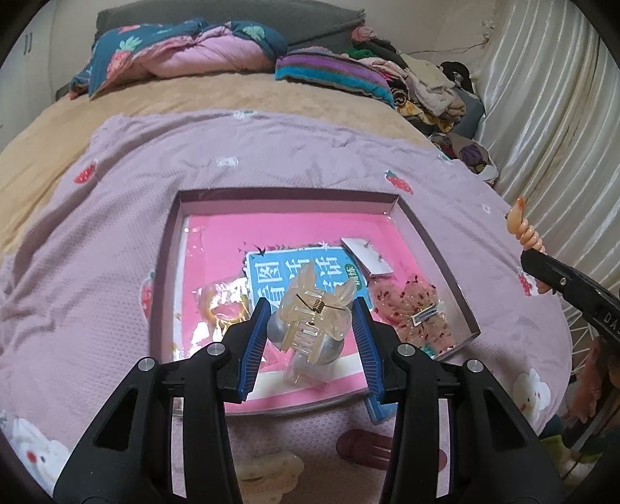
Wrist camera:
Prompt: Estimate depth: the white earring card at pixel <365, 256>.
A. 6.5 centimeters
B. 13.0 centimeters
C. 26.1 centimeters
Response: C. 26.1 centimeters

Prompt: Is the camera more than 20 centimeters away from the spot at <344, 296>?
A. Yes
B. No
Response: B. No

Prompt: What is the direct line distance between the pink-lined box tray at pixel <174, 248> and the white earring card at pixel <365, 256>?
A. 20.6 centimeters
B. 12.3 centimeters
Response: A. 20.6 centimeters

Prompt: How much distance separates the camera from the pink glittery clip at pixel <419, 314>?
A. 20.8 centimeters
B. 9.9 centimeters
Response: A. 20.8 centimeters

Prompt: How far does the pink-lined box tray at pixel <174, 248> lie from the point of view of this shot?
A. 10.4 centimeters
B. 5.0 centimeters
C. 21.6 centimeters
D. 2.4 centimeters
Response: C. 21.6 centimeters

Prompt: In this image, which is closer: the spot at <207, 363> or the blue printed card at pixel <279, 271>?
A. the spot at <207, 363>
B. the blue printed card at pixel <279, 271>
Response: A. the spot at <207, 363>

